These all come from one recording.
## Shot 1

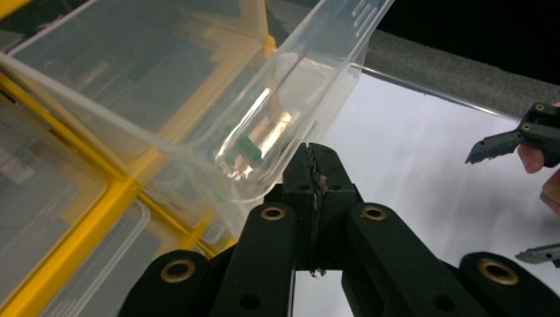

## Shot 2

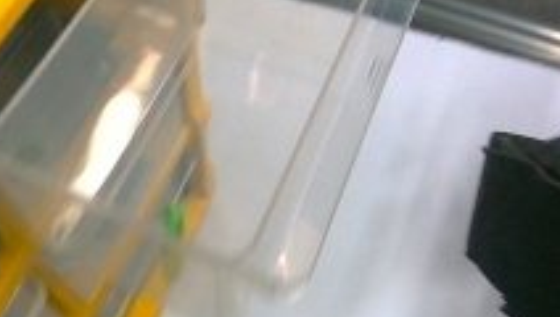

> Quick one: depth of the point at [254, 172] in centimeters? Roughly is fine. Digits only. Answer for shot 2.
45
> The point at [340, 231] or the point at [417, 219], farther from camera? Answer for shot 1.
point at [417, 219]
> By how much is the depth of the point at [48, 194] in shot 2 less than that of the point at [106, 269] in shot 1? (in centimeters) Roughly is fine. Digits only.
2
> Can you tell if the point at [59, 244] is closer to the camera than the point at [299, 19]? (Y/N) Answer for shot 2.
Y.
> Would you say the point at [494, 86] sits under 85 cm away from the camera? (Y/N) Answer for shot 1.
N.
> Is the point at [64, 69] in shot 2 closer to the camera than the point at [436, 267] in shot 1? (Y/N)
N.
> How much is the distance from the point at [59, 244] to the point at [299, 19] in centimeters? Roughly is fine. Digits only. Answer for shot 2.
40
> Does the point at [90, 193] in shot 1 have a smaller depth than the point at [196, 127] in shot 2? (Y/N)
Y.
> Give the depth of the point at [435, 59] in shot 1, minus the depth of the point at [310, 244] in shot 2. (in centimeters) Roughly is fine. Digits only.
115
